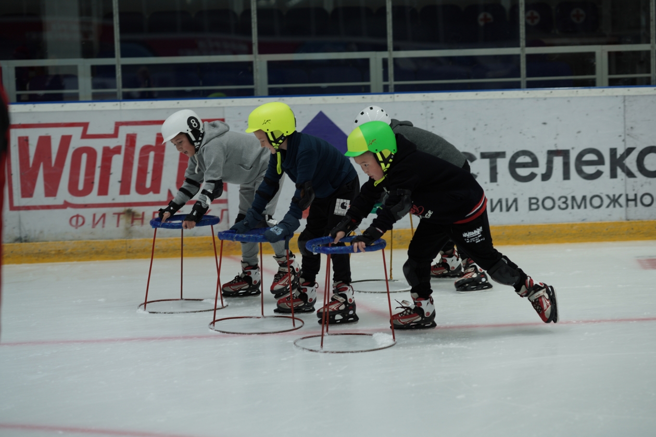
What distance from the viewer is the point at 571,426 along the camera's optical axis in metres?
4.71

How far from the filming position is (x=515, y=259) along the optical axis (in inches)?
509

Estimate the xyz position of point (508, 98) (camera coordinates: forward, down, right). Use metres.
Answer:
(15.38, -1.34, 2.01)

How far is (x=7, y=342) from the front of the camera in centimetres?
784

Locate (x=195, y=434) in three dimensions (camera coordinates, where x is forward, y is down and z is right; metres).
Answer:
(4.77, 0.75, -0.46)

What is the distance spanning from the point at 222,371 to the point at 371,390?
3.36ft

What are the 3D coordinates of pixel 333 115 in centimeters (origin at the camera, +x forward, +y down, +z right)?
(1529, -115, 7)

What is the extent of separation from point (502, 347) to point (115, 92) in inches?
372

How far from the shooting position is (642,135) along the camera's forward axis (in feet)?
50.2

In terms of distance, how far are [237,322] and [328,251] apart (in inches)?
92.7

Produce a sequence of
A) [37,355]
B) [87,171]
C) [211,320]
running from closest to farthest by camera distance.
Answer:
[37,355] < [211,320] < [87,171]

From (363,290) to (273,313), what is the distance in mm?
1553

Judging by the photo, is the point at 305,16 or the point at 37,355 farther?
the point at 305,16

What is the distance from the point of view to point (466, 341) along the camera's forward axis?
23.8 feet

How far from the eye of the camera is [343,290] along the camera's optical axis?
8.39 meters

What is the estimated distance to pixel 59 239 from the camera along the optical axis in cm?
1470

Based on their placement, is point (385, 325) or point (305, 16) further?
point (305, 16)

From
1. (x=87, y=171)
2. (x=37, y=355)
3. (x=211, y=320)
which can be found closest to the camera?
(x=37, y=355)

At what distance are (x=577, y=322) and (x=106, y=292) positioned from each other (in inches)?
174

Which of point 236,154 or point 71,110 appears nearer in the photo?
point 236,154

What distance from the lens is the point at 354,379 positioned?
5.98 metres

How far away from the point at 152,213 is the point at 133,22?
246cm

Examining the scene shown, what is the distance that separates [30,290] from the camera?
444 inches
